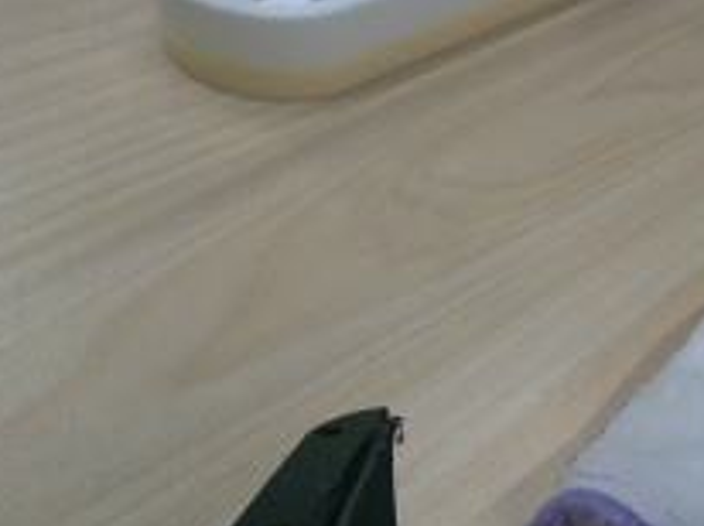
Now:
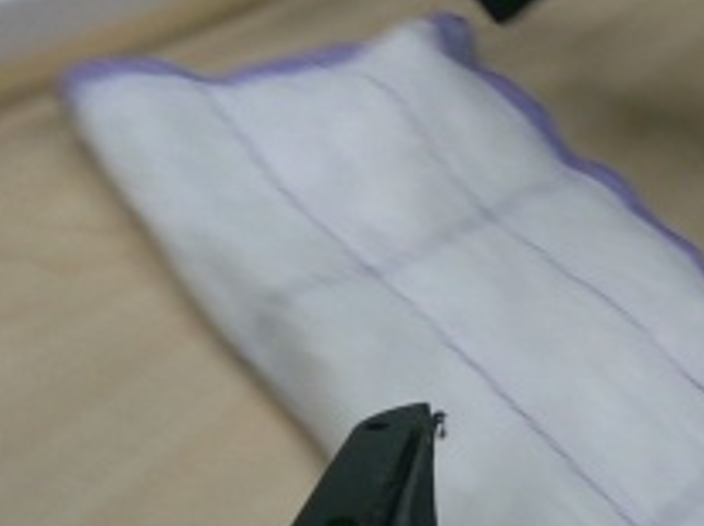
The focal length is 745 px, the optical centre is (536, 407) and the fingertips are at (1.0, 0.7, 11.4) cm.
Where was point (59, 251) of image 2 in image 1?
[448, 200]
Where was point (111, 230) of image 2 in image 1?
[496, 186]
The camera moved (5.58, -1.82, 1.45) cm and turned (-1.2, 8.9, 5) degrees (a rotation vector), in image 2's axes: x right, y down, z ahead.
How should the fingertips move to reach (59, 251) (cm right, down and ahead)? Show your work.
Same point in image 1: (448, 200)
Lens distortion: small
Corrected for the turn = (448, 200) rotated by (1.2, -8.9, -5) degrees = (307, 190)
Disparity in x = 307 − 59 = 248 px
Pixels from centre = 307 − 536 = -229 px
Depth = (focal length × move right − pixels from centre × move ahead) ÷ disparity = (745 × 5.58 − (-229) × 1.45) ÷ 248 = (4157.1 − (-332.05)) ÷ 248 = 4489.15 ÷ 248 = 18.1 cm
Right of the camera = (x − centre x) × depth ÷ focal length = (59 − 536) × 18.1 ÷ 745 = -11.6 cm
Down from the camera = (y − centre y) × depth ÷ focal length = (251 − 407) × 18.1 ÷ 745 = -3.8 cm
Offset = (right, down, depth) − fingertips = (-11.6, -3.8, 18.1) − (1.0, 0.7, 11.4) = (-12.6, -4.5, 6.7) cm
Between the fingers? no
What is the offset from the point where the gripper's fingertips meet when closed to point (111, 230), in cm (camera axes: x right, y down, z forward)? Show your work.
Same point in image 1: (496, 186)
Lens distortion: small
Corrected for the turn = (496, 186) rotated by (1.2, -8.9, -5) degrees = (357, 173)
Disparity in x = 357 − 111 = 246 px
Pixels from centre = 357 − 536 = -179 px
Depth = (focal length × move right − pixels from centre × move ahead) ÷ disparity = (745 × 5.58 − (-179) × 1.45) ÷ 246 = (4157.1 − (-259.55)) ÷ 246 = 4416.65 ÷ 246 = 18.0 cm
Right of the camera = (x − centre x) × depth ÷ focal length = (111 − 536) × 18.0 ÷ 745 = -10.3 cm
Down from the camera = (y − centre y) × depth ÷ focal length = (230 − 407) × 18.0 ÷ 745 = -4.3 cm
Offset = (right, down, depth) − fingertips = (-10.3, -4.3, 18.0) − (1.0, 0.7, 11.4) = (-11.3, -5.0, 6.6) cm
Between the fingers? no
